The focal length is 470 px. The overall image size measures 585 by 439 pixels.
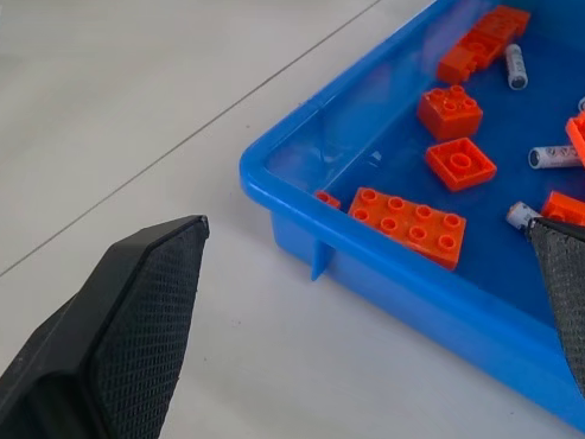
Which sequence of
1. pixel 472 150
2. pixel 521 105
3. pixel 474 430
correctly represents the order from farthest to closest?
1. pixel 521 105
2. pixel 472 150
3. pixel 474 430

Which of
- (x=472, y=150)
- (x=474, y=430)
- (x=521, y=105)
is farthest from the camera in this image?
(x=521, y=105)

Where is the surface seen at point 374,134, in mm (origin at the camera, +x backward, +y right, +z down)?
(-292, 52, -54)

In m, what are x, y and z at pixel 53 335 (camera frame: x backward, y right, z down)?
(-0.064, -0.031, 0.015)

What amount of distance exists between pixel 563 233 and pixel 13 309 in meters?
0.23

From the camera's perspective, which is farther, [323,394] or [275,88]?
[275,88]

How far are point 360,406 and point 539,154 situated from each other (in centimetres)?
18.6

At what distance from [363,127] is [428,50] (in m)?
0.09

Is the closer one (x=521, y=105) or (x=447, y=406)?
(x=447, y=406)

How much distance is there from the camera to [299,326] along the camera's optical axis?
0.22 meters

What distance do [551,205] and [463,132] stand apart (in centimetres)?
7.5

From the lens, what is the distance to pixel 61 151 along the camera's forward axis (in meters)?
0.29

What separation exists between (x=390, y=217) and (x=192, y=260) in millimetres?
156

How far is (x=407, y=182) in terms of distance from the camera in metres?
0.27

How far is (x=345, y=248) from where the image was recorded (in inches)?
7.51

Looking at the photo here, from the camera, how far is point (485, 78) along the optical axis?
0.34 meters

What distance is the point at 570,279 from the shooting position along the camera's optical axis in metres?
0.08

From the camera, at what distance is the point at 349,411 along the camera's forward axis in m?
0.20

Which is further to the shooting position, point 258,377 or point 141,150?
point 141,150

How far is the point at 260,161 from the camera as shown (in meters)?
0.21

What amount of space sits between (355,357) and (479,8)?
306 mm

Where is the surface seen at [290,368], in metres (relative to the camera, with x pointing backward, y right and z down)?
(-0.207, -0.001, 0.065)

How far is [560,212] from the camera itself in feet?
0.81
